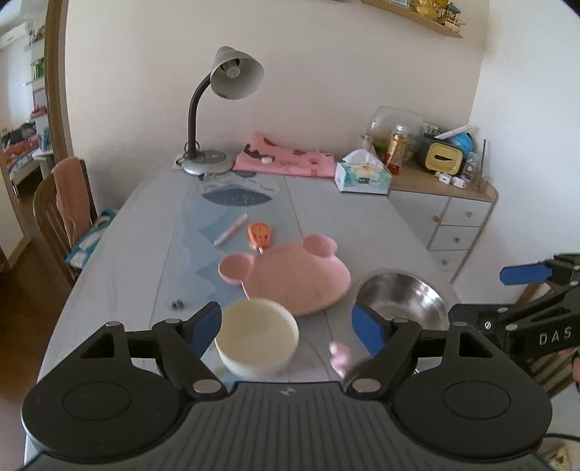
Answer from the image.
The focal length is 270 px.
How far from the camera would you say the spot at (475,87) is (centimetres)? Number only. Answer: 92.8
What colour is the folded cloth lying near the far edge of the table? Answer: The folded cloth is pink.
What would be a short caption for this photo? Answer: Robot gripper facing a table
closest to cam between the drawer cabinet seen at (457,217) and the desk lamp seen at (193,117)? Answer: desk lamp
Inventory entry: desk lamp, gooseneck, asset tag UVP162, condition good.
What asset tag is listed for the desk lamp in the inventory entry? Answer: The asset tag listed for the desk lamp is UVP162.
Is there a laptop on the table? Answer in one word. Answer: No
